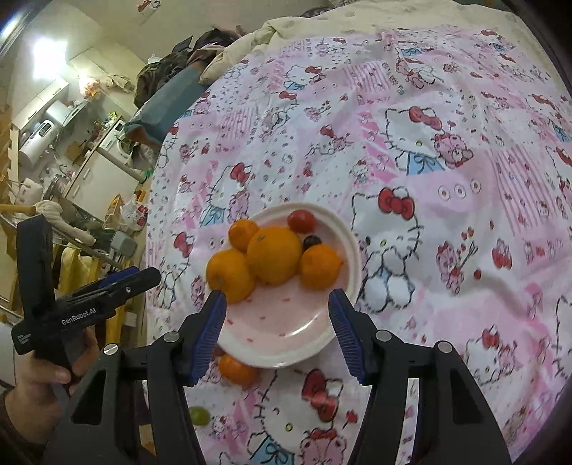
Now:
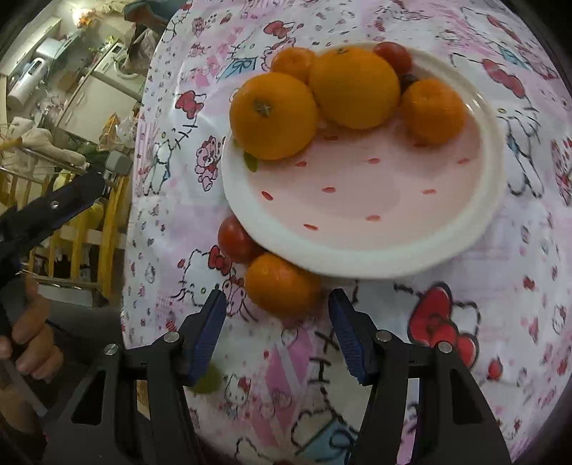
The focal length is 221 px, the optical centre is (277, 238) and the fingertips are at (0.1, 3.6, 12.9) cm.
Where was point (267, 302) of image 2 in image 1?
[230, 377]
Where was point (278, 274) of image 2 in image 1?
[232, 364]
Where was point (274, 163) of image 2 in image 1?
[233, 302]
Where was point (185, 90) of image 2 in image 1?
[179, 231]
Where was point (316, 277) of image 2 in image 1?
[252, 366]
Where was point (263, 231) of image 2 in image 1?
[225, 344]
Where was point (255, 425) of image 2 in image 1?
[228, 442]
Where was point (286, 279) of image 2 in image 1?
[236, 366]
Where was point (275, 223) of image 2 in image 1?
[232, 338]
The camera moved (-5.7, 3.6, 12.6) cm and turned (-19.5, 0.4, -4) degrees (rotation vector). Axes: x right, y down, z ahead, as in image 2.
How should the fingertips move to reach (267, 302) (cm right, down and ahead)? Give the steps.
In image 1: (230, 377)
Lens distortion: too large to triangulate
Estimated depth: about 11.4 cm
Right of the camera = (x - centre x) * depth / focal length = (267 - 277) * 11.4 / 221 = -0.5 cm
Down from the camera = (y - centre y) * depth / focal length = (302 - 238) * 11.4 / 221 = 3.3 cm
Offset = (right, down, depth) - fingertips = (-0.5, 3.3, 11.4) - (0.1, 3.6, 12.9) = (-0.6, -0.3, -1.5) cm
Between the fingers? yes
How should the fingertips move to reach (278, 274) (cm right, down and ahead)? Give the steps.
In image 1: (232, 364)
Lens distortion: too large to triangulate
Estimated depth: about 11.3 cm
Right of the camera = (x - centre x) * depth / focal length = (278 - 277) * 11.3 / 221 = 0.1 cm
Down from the camera = (y - centre y) * depth / focal length = (274 - 238) * 11.3 / 221 = 1.8 cm
Offset = (right, down, depth) - fingertips = (0.1, 1.8, 11.3) - (0.1, 3.6, 12.9) = (0.0, -1.8, -1.6) cm
Between the fingers? no
